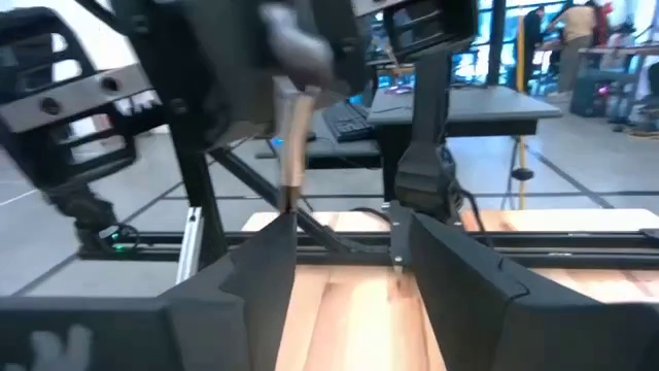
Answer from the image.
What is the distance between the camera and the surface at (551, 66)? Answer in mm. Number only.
4374
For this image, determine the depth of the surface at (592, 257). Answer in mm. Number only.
469
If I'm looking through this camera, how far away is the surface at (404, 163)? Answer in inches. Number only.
18.7
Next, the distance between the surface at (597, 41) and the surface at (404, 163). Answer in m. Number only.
5.074
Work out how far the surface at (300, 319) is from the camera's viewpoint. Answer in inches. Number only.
17.3
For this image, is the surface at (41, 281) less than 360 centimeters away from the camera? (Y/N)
Y
